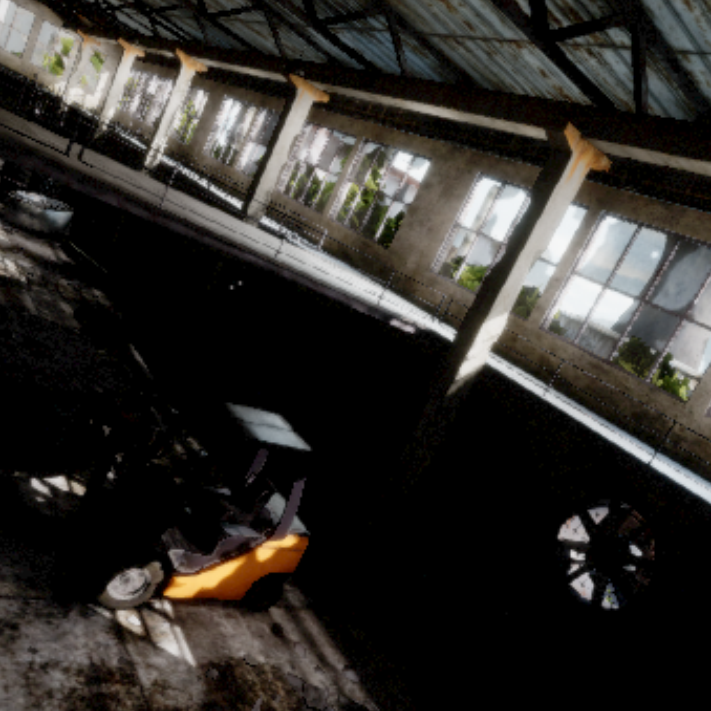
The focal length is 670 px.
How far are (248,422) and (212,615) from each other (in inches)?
97.5

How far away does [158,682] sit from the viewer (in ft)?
22.3

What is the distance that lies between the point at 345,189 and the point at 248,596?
1549 cm

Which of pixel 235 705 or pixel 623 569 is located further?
pixel 623 569

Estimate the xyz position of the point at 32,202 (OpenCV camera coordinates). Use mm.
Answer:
(-10692, -4916, 24136)

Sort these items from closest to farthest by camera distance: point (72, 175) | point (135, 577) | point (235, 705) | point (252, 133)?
1. point (235, 705)
2. point (135, 577)
3. point (72, 175)
4. point (252, 133)

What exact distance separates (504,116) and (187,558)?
8.93 m

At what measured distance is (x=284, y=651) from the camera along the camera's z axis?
26.8 ft

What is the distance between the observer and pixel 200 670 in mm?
7218

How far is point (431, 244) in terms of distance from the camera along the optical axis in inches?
687

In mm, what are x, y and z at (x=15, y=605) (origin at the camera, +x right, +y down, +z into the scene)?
(-3523, 2638, 7032)

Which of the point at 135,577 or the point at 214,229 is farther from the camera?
the point at 214,229

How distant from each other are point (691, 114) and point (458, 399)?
6.65 metres

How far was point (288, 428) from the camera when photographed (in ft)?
28.7

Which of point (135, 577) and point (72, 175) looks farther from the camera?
point (72, 175)

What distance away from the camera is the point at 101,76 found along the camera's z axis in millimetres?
45777

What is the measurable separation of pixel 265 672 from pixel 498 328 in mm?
6437

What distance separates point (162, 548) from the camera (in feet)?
25.5

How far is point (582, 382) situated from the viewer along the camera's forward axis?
12699 millimetres

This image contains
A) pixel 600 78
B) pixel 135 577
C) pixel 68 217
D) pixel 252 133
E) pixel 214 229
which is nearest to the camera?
pixel 135 577

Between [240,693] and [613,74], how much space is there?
38.8 feet

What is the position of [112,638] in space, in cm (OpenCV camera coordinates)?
(-260, 308, 713)

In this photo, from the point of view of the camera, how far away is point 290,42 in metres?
24.3
